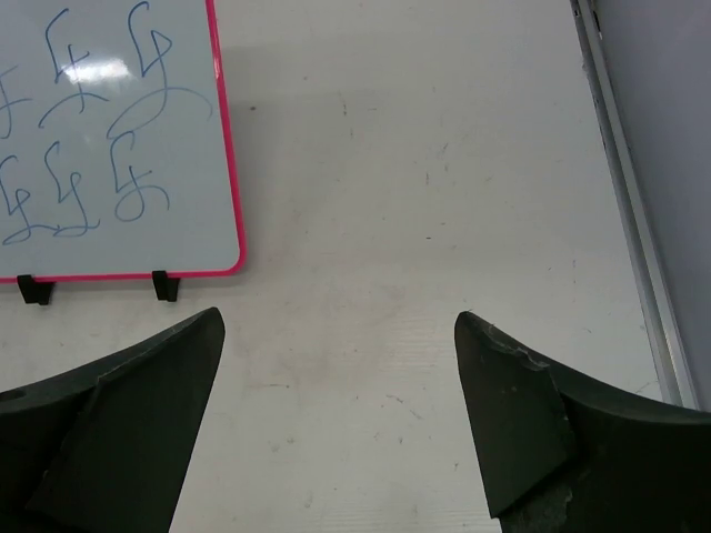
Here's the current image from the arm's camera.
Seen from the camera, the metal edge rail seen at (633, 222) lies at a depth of 17 inches.
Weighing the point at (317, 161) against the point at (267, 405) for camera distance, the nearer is the point at (267, 405).
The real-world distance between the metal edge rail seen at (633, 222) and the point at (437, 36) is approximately 12 inches.
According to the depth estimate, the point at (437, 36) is 21 inches from the camera.
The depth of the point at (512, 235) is 17 inches.
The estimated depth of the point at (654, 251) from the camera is 17 inches.
